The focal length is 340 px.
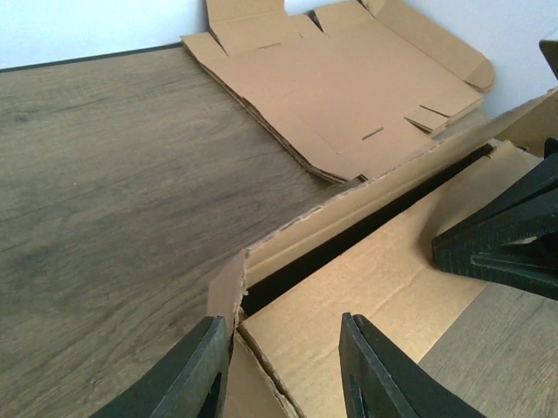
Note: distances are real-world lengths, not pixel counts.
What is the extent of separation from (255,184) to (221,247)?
0.334 feet

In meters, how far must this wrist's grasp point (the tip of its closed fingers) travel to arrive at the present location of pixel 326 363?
0.06

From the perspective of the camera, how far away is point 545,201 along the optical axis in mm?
151

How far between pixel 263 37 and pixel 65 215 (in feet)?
1.51

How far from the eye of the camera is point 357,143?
1.695 feet

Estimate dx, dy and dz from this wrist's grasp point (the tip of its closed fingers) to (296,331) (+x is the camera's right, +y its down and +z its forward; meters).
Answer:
(0.005, 0.016, 0.049)

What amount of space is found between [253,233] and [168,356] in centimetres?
31.9

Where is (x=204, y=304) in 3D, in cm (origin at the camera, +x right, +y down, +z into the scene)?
(-7.5, 8.9, 32.7)

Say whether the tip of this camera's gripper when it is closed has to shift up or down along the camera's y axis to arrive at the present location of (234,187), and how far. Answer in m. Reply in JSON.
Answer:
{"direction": "up", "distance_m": 0.064}

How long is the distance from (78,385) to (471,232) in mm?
300

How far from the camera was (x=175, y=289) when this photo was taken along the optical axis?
1.077ft

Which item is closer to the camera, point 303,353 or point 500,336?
point 303,353

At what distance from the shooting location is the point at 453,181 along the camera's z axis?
22.5 cm

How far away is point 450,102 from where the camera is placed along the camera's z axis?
25.35 inches

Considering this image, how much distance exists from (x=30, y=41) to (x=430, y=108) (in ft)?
2.07

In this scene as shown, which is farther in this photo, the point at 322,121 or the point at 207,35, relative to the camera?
the point at 207,35

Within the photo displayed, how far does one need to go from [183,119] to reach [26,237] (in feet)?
0.77

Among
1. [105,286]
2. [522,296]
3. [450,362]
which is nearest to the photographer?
[105,286]

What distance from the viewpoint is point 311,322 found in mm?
147

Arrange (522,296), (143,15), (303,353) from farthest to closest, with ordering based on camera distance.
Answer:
1. (143,15)
2. (522,296)
3. (303,353)

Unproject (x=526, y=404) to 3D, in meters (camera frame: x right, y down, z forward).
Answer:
(0.250, 0.197, 0.346)

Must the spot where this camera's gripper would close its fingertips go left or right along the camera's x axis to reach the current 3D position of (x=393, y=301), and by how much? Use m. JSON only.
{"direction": "right", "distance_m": 0.053}

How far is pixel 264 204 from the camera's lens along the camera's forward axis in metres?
0.41

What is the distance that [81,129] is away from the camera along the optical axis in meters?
0.41

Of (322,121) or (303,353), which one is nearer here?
(303,353)

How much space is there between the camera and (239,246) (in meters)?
0.37

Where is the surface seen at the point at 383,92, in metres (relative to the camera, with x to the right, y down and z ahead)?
(0.183, -0.217, 0.619)
